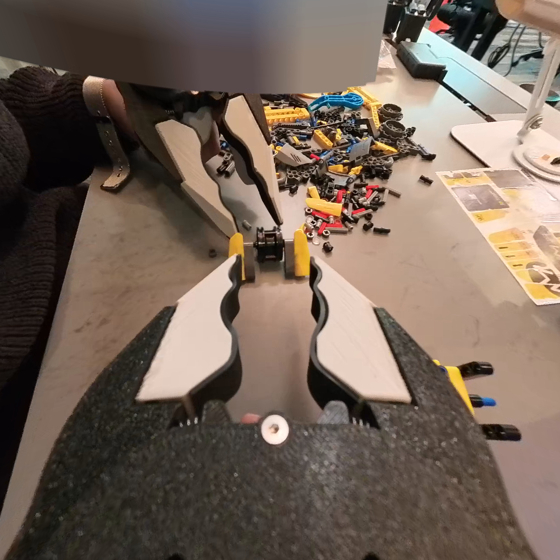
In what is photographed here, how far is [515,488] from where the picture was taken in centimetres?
14.0

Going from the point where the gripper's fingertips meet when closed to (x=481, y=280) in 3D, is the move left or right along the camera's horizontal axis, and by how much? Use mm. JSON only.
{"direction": "right", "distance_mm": 189}

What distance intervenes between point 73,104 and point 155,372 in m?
0.299

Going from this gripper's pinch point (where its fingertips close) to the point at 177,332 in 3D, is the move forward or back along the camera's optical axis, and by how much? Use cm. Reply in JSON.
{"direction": "back", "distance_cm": 7.1}

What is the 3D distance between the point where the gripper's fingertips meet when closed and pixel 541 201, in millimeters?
349

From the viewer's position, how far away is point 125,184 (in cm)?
25.3

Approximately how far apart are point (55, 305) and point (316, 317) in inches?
7.96

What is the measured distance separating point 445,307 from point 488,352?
0.140 feet

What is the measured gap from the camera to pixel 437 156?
0.325 metres

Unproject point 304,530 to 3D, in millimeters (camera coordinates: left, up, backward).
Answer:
(-4, -42, -39)

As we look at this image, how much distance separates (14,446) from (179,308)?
0.520 ft

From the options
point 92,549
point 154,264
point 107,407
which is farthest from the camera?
point 154,264

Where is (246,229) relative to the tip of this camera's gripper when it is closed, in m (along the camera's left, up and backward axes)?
(0.033, 0.035, -0.080)

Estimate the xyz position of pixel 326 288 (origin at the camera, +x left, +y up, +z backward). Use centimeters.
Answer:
(-2.1, -0.4, -10.4)

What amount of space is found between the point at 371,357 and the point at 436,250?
21.4 cm

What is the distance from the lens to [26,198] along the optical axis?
0.648 feet

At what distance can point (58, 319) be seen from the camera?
17.3 centimetres

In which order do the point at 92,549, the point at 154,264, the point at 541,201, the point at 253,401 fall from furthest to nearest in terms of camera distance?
the point at 541,201 > the point at 154,264 > the point at 253,401 > the point at 92,549

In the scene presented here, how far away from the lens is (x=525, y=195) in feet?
0.940

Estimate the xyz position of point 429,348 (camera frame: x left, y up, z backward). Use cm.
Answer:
(-11.6, -5.3, -18.2)

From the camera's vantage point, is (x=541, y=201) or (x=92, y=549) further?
(x=541, y=201)

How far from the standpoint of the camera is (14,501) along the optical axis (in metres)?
0.123

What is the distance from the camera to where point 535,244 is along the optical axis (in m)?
0.246

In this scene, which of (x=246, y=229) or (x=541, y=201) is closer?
(x=246, y=229)

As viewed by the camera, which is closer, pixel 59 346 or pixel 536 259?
pixel 59 346

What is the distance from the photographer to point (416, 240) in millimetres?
241

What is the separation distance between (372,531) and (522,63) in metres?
4.212
